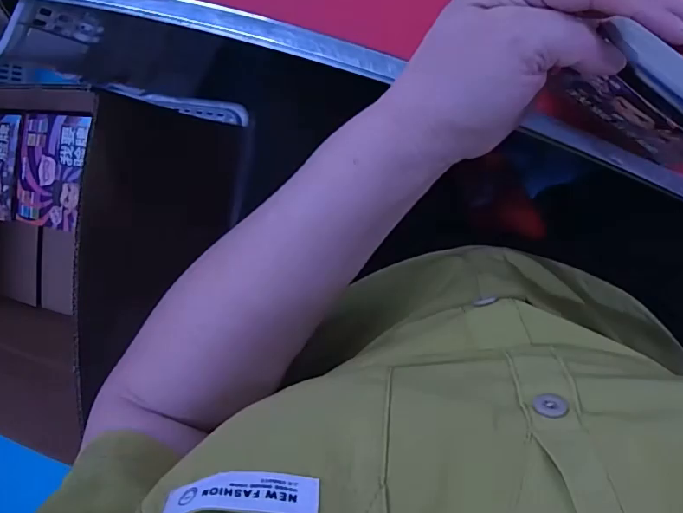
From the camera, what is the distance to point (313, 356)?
0.298 metres

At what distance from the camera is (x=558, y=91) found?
28.1 cm

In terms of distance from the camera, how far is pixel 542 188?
81.1cm

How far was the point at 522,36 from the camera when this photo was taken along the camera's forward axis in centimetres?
17.1

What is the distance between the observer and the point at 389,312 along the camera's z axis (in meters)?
0.296

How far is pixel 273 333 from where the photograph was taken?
0.244 meters

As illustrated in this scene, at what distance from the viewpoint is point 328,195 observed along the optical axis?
0.741 feet

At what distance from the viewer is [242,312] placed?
236mm

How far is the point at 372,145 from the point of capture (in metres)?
0.216
